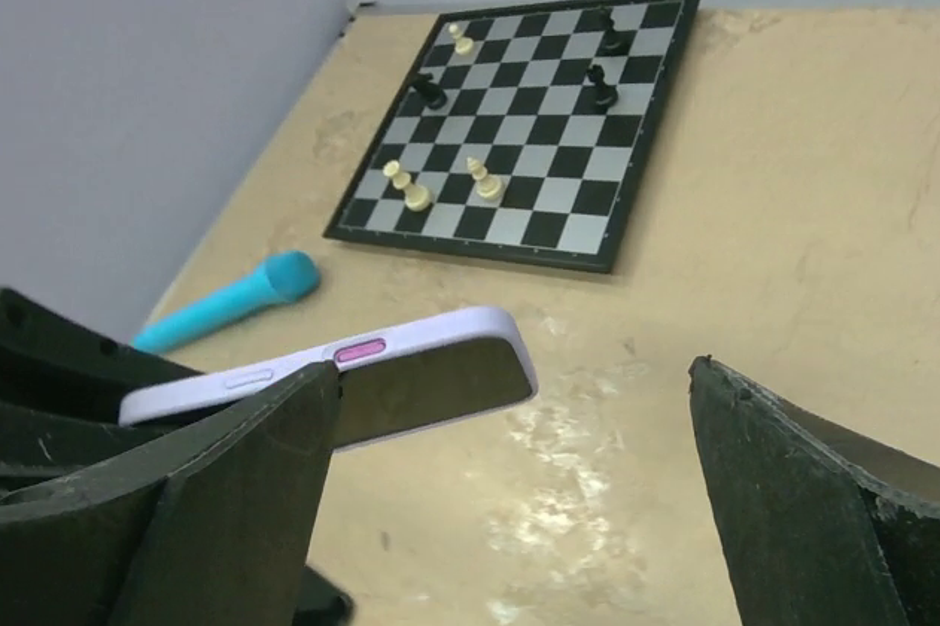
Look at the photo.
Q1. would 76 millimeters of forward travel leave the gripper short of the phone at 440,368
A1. No.

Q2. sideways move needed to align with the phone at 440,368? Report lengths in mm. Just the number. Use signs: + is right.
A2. -24

